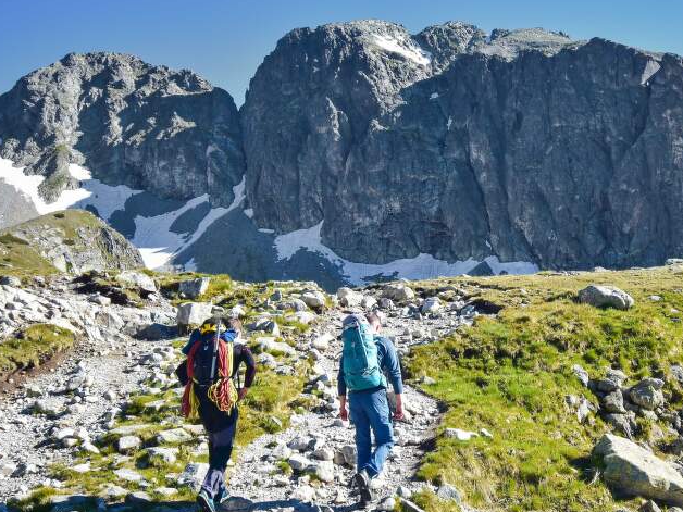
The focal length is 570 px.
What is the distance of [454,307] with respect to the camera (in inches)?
1321

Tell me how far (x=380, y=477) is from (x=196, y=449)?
5083mm

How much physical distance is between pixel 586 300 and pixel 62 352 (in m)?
25.3

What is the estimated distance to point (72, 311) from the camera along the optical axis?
2832 centimetres

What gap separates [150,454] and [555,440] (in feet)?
34.7

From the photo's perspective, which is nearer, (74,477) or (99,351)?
(74,477)

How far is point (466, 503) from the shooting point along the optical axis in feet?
38.0

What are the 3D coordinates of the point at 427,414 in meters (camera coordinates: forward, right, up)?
(17.33, 2.69, -4.91)

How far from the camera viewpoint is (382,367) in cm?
1227

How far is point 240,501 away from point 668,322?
860 inches

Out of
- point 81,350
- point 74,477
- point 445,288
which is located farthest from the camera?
point 445,288

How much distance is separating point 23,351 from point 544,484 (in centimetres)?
2002

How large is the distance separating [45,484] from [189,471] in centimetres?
298

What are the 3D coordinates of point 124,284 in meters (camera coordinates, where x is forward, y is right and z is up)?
(36.13, -13.38, -1.79)

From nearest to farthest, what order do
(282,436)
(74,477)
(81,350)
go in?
(74,477) < (282,436) < (81,350)

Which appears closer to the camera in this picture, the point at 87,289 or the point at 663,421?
the point at 663,421

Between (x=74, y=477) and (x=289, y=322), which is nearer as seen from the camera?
(x=74, y=477)

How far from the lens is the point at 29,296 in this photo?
2845cm

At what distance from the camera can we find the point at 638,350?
72.0 ft

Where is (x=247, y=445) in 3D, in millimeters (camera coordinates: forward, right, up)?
(14928, -2422, -4942)

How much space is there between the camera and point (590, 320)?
25121 mm

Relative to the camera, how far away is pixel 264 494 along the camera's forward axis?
1179 centimetres

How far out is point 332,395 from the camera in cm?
1904
